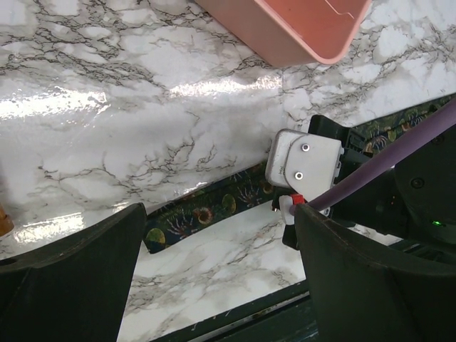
Relative to the fabric near (x=244, y=190), is the gripper on the right or the left in this photo? -> left
which way from the pink tray near (x=290, y=32) are the jaws in the image, right or left? -> left
Ignoring left and right, is the pink tray near (x=290, y=32) up or down from the fabric near (x=244, y=190) in the picture? -> up
